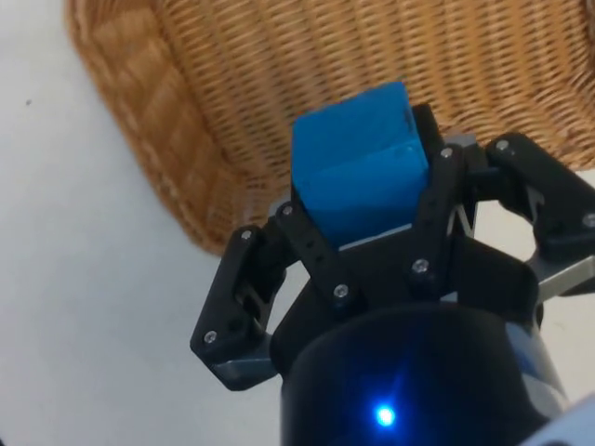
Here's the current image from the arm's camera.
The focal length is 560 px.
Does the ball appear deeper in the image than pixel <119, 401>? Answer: I can't spot any ball.
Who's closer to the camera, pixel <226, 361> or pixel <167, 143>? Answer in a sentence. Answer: Pixel <226, 361> is the nearer one.
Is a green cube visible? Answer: No
